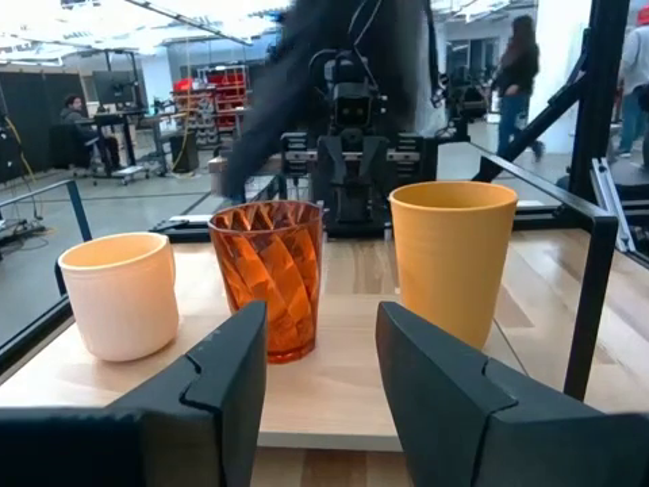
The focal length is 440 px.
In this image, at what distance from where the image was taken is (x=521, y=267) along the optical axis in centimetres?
59.3

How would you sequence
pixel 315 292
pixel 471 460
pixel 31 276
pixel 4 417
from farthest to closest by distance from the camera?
1. pixel 31 276
2. pixel 315 292
3. pixel 471 460
4. pixel 4 417

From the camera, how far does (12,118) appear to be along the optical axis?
3.746 m

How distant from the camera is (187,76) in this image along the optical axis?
14.484 ft

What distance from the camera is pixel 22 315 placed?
7.091 ft

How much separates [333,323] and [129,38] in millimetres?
4926

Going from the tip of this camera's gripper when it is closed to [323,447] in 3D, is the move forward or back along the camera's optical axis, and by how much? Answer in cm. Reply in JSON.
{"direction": "forward", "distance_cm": 17.0}

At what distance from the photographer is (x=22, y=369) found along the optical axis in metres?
0.348

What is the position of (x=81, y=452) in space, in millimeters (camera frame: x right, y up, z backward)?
(-19, -17, -33)

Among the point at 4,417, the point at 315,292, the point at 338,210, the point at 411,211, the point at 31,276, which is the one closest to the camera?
the point at 4,417

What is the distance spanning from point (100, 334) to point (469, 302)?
283mm

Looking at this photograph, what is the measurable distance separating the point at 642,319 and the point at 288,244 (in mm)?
379

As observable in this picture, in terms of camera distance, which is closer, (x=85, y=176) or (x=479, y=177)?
(x=479, y=177)

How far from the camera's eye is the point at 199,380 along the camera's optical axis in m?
0.065

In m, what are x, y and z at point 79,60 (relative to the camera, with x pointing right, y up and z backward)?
(-2.544, 1.902, -4.333)

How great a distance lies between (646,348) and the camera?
413 millimetres

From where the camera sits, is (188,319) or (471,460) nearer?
(471,460)

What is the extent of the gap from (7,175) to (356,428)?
4413 millimetres

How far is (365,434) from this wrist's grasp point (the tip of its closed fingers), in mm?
197

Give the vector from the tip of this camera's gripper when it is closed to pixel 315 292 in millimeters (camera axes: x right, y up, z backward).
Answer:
(-9, -20, -247)

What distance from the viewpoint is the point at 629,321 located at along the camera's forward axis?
457mm

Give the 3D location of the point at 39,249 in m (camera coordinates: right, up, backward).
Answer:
(-2.177, -0.046, -3.168)

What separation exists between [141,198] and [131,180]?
0.860 meters

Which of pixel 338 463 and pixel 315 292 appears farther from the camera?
pixel 315 292

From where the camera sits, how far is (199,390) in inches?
2.44

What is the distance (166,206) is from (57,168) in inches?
63.00

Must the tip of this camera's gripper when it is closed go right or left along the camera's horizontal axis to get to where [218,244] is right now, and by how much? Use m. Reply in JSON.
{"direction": "left", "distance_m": 0.081}
